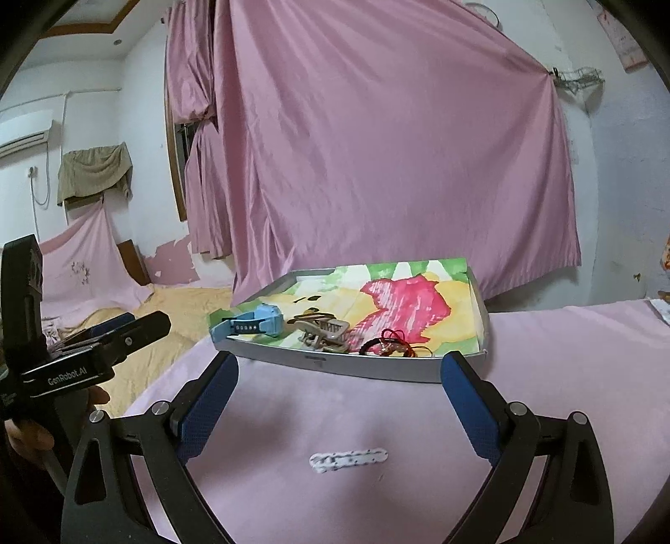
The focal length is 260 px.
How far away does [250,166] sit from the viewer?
1057 mm

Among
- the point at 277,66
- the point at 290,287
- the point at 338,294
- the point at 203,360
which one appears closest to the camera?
the point at 203,360

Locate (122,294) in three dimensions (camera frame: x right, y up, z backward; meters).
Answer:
(-1.888, -0.113, -1.683)

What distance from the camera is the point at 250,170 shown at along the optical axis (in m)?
1.061

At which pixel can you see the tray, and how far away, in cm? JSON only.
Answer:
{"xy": [335, 362], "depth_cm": 24.2}

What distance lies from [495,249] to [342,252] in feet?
2.029

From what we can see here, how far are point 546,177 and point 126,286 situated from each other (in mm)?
2995

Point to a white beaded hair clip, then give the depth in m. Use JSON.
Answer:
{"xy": [349, 460], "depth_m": 0.159}

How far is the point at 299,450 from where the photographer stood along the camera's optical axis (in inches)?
6.86

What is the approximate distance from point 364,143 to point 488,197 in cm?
53.2

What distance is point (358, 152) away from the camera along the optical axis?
938 mm

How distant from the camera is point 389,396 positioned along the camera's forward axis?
21.5 cm

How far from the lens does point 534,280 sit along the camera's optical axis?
943 mm

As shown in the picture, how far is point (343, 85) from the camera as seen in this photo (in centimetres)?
85.7

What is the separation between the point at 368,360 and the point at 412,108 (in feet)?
3.251

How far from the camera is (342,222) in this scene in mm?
1022

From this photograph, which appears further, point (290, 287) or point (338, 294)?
point (290, 287)

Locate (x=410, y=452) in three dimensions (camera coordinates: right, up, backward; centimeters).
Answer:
(5.4, -12.7, -15.6)

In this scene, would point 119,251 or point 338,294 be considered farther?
point 119,251
